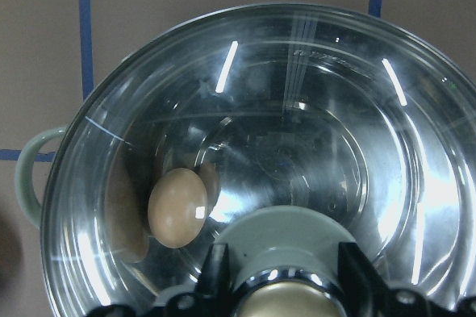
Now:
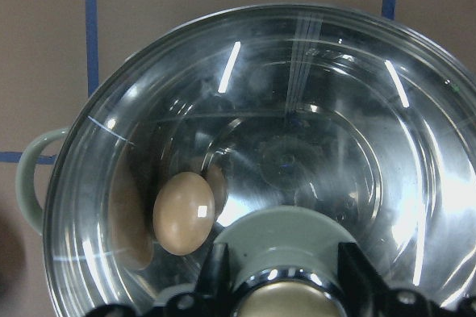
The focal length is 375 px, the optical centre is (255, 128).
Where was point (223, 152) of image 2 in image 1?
[217, 147]
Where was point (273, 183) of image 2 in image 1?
[265, 178]
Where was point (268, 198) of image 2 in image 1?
[259, 193]
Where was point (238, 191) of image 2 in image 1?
[230, 186]
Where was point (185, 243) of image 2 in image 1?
[179, 236]
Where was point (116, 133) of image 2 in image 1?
[112, 132]
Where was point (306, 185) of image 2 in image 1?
[296, 179]
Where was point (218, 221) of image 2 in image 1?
[211, 215]
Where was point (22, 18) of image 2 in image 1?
[16, 18]
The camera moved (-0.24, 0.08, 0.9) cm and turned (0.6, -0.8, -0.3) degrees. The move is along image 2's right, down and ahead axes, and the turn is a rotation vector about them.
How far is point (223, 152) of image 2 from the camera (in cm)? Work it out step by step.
In image 1: (217, 147)
Lens distortion: small
Corrected for the turn = (217, 147) rotated by (-0.6, 0.8, 0.3) degrees = (222, 151)
Disparity in x = 222 − 223 = -1 px, too small to triangulate
Estimated depth ≈ 28.1 cm
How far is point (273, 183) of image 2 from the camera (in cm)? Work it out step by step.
In image 1: (265, 178)
Lens distortion: small
Corrected for the turn = (265, 178) rotated by (-0.6, 0.8, 0.3) degrees = (270, 182)
Disparity in x = 270 − 273 = -3 px, too small to triangulate
Estimated depth ≈ 28.4 cm
